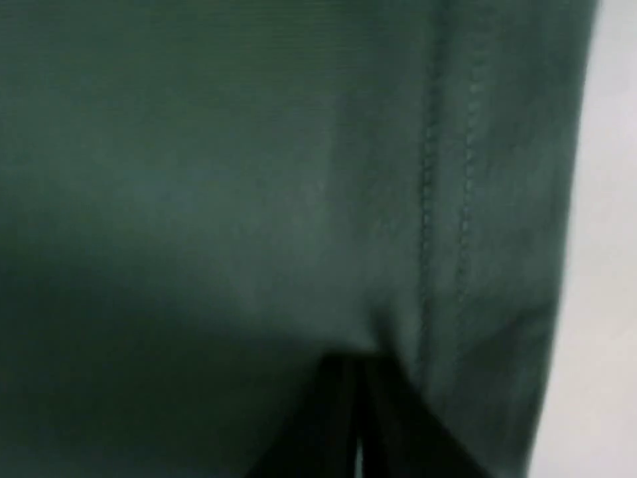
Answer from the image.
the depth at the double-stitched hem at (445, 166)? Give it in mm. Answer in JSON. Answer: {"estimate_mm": 107}
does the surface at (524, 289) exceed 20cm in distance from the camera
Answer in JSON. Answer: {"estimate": false}
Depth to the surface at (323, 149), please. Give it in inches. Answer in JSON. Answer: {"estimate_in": 4.1}
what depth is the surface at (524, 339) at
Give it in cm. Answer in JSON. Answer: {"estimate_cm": 12.1}
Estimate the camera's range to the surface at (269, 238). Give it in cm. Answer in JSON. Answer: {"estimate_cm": 10.9}
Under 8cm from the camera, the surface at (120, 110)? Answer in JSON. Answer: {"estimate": false}
